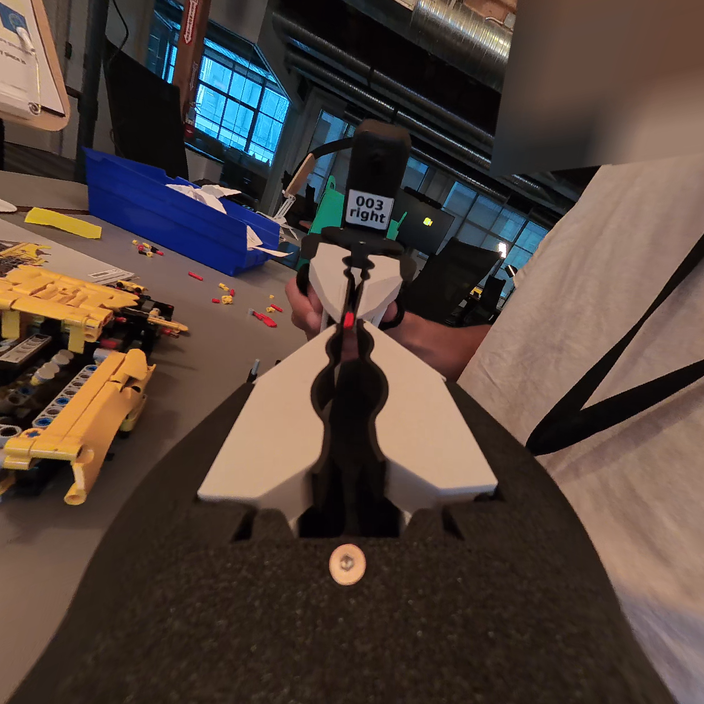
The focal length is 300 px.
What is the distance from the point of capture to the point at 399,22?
111.90 inches

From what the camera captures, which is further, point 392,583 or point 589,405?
point 589,405

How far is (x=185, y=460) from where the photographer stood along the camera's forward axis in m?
0.07

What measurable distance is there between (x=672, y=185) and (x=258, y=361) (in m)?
0.34

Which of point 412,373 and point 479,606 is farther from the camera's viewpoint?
point 412,373

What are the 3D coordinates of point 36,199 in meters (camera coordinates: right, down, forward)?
(-0.509, -0.245, 0.494)

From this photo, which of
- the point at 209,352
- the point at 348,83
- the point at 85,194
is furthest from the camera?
the point at 348,83

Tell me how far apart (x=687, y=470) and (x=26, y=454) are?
0.31 metres

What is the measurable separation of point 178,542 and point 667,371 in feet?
0.81

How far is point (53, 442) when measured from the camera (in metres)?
0.14

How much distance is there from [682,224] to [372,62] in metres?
5.85

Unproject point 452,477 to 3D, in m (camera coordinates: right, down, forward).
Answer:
(0.022, 0.028, 0.067)

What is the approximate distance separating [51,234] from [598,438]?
641mm

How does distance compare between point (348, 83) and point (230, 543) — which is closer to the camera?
point (230, 543)

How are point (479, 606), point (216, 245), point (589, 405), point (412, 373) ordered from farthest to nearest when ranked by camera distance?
point (216, 245)
point (589, 405)
point (412, 373)
point (479, 606)

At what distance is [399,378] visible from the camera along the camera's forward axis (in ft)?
0.32

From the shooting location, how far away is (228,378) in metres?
0.30

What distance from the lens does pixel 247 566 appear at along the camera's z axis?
49 mm

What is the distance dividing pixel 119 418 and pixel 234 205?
2.192ft

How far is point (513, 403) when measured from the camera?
0.905ft

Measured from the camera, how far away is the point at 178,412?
241mm

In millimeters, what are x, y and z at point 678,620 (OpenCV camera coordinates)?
(142, 117, 131)

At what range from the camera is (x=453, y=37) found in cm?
277.6
